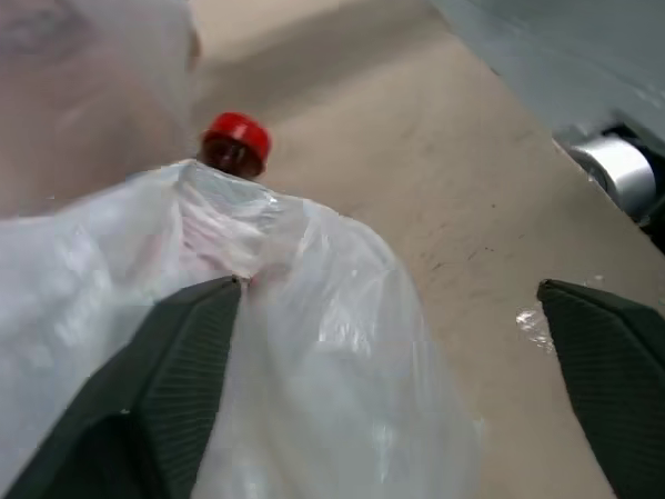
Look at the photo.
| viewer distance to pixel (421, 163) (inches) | 7.5 |
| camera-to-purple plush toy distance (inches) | No purple plush toy visible. |
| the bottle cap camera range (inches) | 7.1 |
